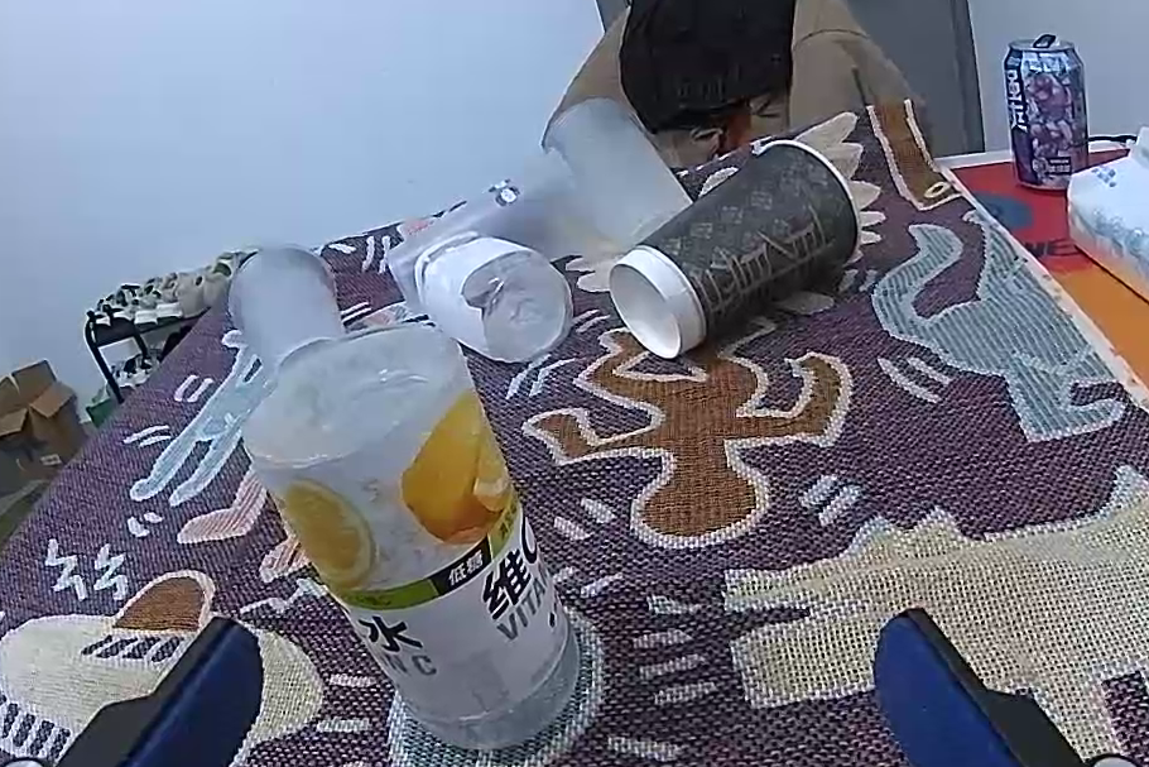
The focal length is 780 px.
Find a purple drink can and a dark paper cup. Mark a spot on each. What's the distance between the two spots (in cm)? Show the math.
Purple drink can: at (1044, 73), depth ~ 45.8 cm
Dark paper cup: at (778, 226), depth ~ 41.4 cm
Gap across the image ~ 27.7 cm
Depth gap = 45.8 - 41.4 = 4.4 cm
Straight-line distance = sqrt(gap across the image**2 + depth gap**2) = sqrt(27.7**2 + 4.4**2) = 28.0 cm
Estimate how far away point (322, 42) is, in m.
1.793
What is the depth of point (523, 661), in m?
0.225
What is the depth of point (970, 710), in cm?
8.2
